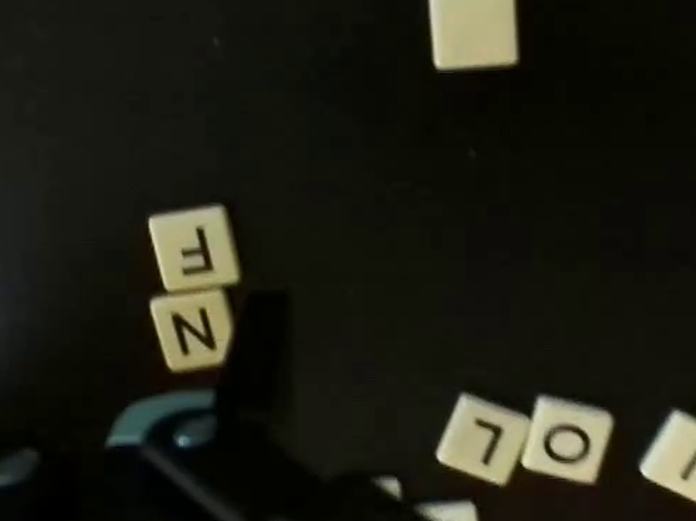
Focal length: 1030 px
I'm curious how wide the pale tile located at (189,233) is.
=> Probably around 0.8 in.
Camera distance of the pale tile located at (189,233)?
=> I'd say 9.9 in.
